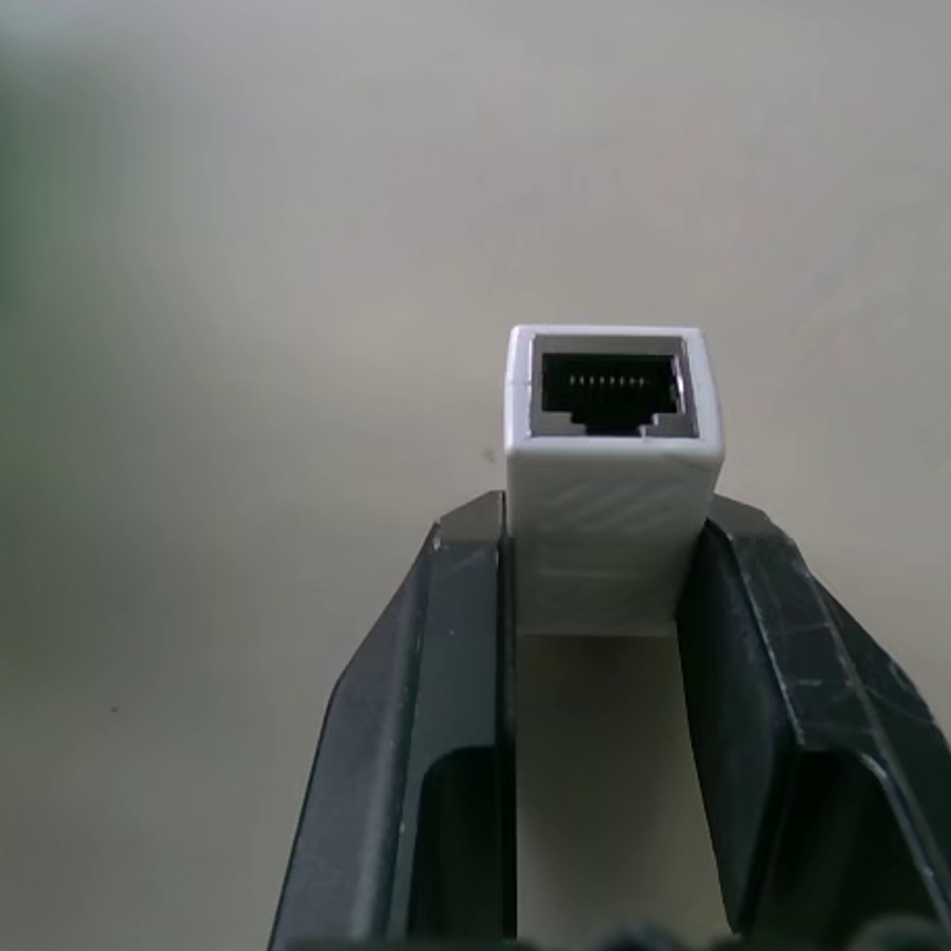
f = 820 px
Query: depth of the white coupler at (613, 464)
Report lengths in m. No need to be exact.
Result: 0.08 m
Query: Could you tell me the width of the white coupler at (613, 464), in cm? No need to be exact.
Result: 2 cm
